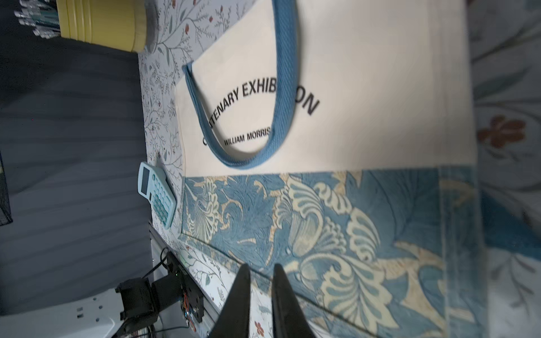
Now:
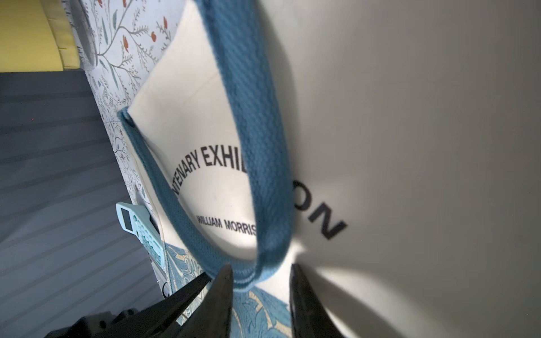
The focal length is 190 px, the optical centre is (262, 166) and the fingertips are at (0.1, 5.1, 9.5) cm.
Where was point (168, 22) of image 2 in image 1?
[224, 7]
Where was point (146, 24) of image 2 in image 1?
[207, 12]
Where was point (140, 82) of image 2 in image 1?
[191, 53]
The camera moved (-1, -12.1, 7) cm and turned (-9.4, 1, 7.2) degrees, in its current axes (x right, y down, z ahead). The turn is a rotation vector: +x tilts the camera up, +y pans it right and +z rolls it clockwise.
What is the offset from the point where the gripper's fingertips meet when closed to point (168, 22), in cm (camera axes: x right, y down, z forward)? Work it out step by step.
Match in image 1: (224, 7)
Lens distortion: small, but non-square pixels can throw off triangulation
Depth by eye ≈ 14.0 cm
Right of the camera ≈ -6.9 cm
Down from the camera ≈ -9.9 cm
From the fingertips = (right, down, depth) - fingertips = (-6.9, -9.9, 14.0) - (0.1, 5.1, 9.5) = (-7.0, -15.0, 4.5) cm
Between the fingers? no
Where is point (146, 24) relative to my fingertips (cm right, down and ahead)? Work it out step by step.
Match in image 1: (207, 12)
Lens distortion: small, but non-square pixels can throw off triangulation
Depth by eye ≈ 16.5 cm
Right of the camera ≈ -10.0 cm
Down from the camera ≈ -11.5 cm
From the fingertips = (right, down, depth) - fingertips = (-10.0, -11.5, 16.5) - (0.1, 5.1, 9.5) = (-10.1, -16.6, 7.0) cm
Between the fingers? no
